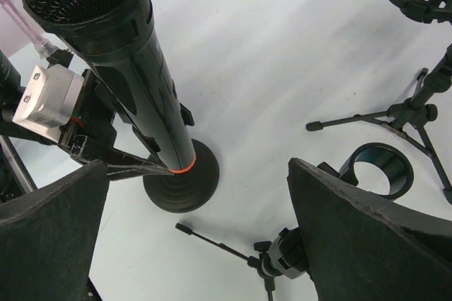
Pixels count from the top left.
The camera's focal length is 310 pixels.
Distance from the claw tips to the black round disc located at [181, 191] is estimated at 28.6 centimeters.
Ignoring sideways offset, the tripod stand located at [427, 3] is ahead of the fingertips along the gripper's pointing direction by 20.0 centimeters.
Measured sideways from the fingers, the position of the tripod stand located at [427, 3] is 22.1 centimeters right.
